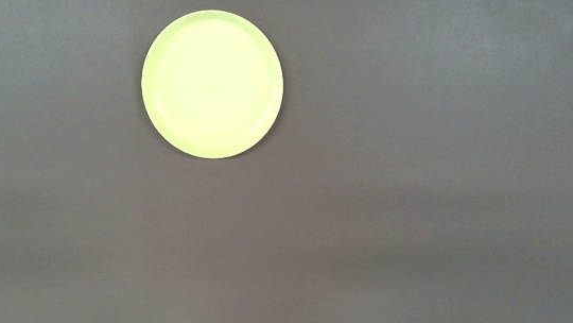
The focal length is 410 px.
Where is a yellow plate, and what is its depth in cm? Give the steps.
Location: (210, 74)
Opposite edges: (161, 32), (264, 135)
Size in pixels = √((264 - 161)² + (135 - 32)²) = 146 px
True size ≈ 18.5 cm
Depth = focal length · true size / size in pixels = 410 · 18.5 / 146 = 52.0 cm
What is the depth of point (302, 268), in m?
0.63
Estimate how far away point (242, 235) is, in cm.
61.4
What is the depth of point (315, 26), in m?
0.53
